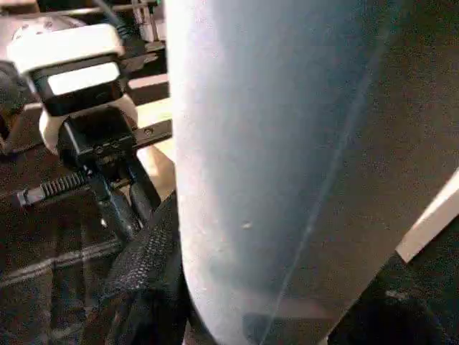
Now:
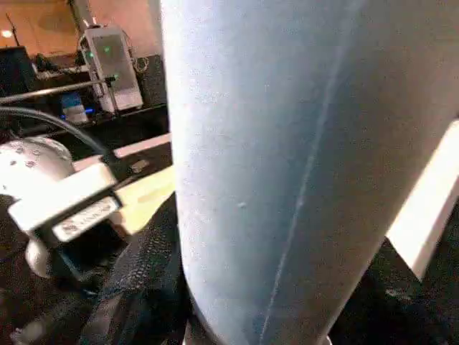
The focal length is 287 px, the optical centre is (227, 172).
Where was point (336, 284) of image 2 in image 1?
on the gripper
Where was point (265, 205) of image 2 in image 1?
moved
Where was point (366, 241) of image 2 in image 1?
on the gripper
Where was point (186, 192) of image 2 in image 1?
on the gripper
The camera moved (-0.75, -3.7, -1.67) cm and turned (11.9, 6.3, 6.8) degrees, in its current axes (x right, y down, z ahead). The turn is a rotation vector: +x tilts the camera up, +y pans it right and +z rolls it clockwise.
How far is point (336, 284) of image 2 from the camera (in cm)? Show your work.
Match in image 1: it moves with the camera, so can't triangulate
Depth by eye ≈ 6.2 cm
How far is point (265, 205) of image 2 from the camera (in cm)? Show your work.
Match in image 1: it moved, so can't triangulate
Depth by eye ≈ 4.8 cm
